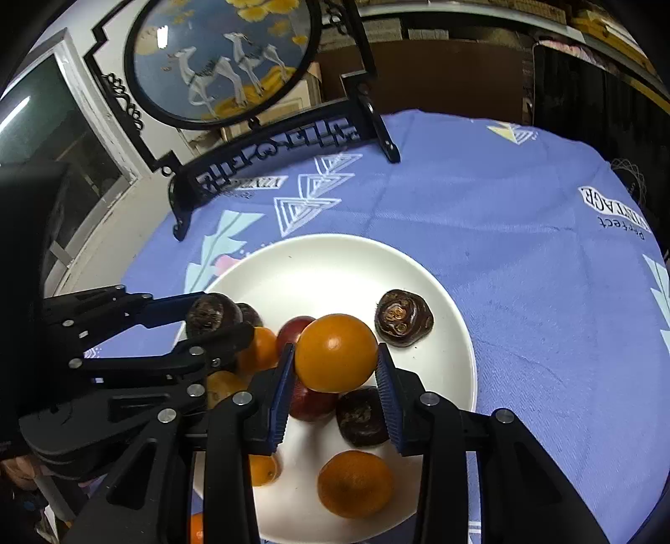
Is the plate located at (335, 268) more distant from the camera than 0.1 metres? yes
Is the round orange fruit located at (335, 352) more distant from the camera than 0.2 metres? no
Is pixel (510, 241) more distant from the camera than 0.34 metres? no
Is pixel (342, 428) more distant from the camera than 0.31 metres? no
